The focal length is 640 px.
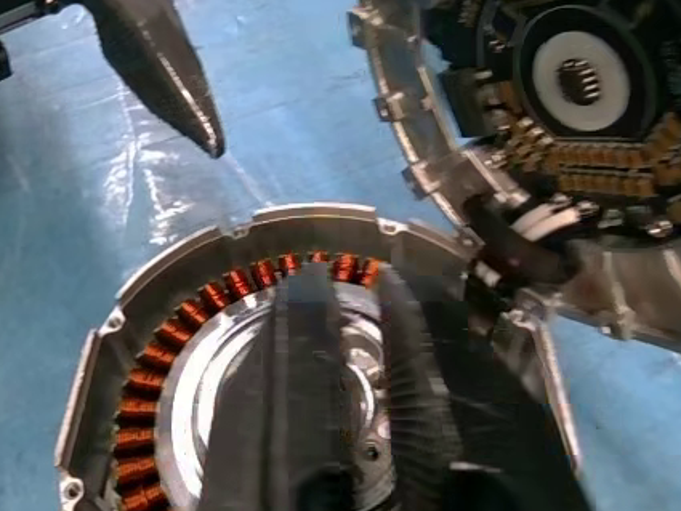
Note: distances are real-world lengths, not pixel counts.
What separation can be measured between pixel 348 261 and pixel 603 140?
0.06m

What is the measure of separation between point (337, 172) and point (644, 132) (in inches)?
4.61

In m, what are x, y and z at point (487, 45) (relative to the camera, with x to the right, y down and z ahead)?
(0.025, -0.036, 0.108)

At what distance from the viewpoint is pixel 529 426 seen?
68 millimetres

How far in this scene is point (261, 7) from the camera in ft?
0.86

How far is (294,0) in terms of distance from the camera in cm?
26.3

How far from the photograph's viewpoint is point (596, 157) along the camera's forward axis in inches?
4.04

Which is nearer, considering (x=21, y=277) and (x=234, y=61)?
(x=21, y=277)

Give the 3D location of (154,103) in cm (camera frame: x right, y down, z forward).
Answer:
(-4.3, -3.5, 14.1)

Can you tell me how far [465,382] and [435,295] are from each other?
0.02 metres

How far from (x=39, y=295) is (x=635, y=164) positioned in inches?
6.03

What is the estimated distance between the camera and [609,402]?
156 millimetres

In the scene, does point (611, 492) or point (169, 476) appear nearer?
point (169, 476)

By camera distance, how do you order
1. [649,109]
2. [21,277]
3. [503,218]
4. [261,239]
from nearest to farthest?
[649,109] < [503,218] < [261,239] < [21,277]

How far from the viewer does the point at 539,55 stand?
0.10m

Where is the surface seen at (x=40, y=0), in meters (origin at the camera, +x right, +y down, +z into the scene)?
(-0.078, -0.067, 0.156)

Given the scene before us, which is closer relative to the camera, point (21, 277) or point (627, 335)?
point (627, 335)

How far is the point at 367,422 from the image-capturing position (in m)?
0.11

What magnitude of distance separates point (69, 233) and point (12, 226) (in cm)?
2.0

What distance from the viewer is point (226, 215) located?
0.626 feet

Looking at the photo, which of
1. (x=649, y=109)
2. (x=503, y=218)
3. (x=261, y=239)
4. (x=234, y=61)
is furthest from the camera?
(x=234, y=61)

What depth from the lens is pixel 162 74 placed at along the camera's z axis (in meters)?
0.13

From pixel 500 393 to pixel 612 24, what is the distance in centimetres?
5.4
